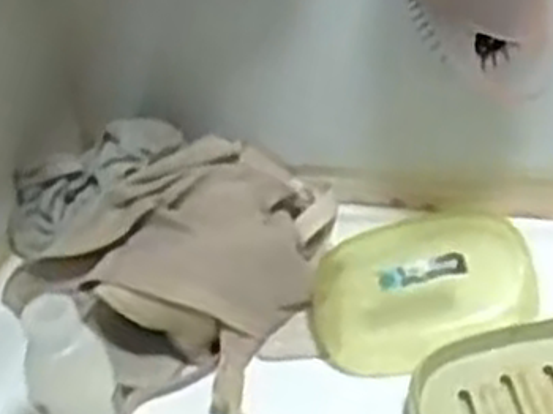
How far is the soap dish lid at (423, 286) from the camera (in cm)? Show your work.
Endpoints: (311, 328), (531, 255)
Physical span ≈ 13.7 cm
Apparent span = sqrt((531 - 311)^2 + (328 - 255)^2) = 232 px
Focal length ≈ 1130 px
Distance = focal length * physical span / apparent span = 1130 * 13.7 / 232 = 66.7 cm
